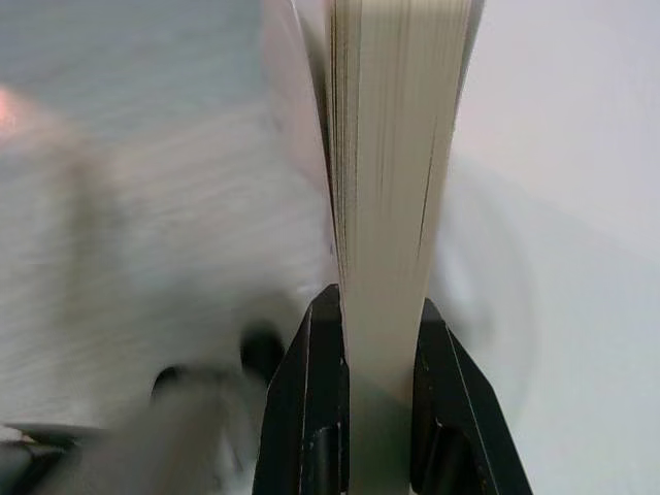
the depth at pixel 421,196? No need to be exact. 6 centimeters
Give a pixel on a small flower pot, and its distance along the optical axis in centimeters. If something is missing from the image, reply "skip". skip
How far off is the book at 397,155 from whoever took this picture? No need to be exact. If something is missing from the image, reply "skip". 6 centimeters
